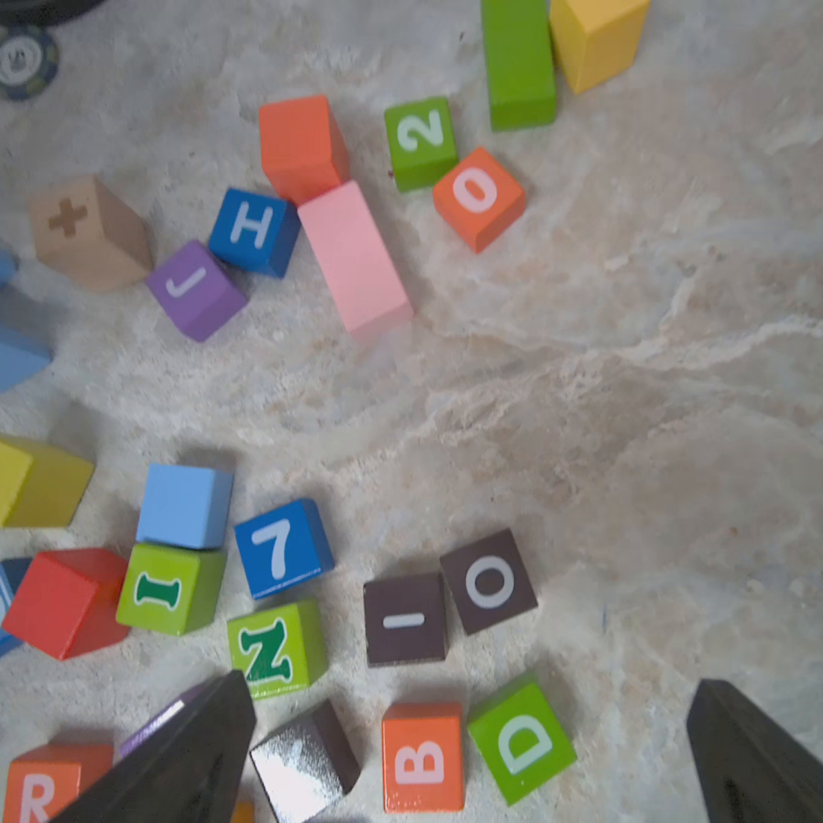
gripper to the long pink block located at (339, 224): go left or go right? Left
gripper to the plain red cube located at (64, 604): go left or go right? Left
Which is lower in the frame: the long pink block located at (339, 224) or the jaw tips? The jaw tips
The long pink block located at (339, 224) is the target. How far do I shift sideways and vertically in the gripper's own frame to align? 2.3 inches to the left and 2.9 inches up
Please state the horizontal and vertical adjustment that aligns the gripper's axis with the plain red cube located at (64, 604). 6.0 inches to the left and 1.7 inches down
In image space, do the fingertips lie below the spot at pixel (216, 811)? No
